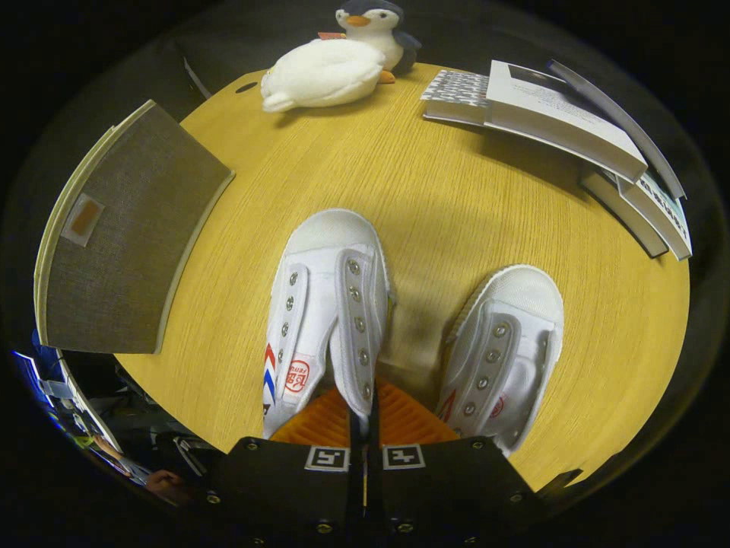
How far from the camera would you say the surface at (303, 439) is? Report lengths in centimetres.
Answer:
approx. 7 centimeters
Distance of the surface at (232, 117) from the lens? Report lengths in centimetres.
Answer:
approx. 31 centimeters
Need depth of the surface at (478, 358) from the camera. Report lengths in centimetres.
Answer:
approx. 13 centimeters
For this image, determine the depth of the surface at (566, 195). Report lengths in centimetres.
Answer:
approx. 20 centimeters
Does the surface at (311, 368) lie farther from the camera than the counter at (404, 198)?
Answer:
no
